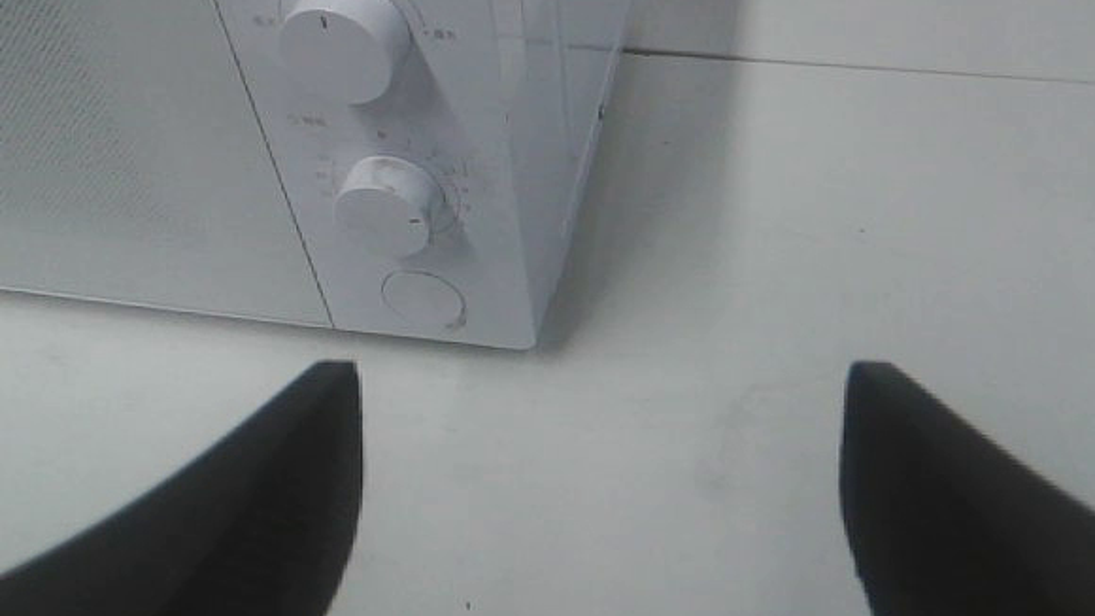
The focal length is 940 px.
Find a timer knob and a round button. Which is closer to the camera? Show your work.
Timer knob: at (387, 203), depth: about 33.3 cm
Round button: at (346, 38), depth: about 28.6 cm
Comparison: 28.6 < 33.3
Closer to the camera: round button
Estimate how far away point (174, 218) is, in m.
0.386
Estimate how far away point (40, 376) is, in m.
0.428
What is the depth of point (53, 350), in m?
0.438
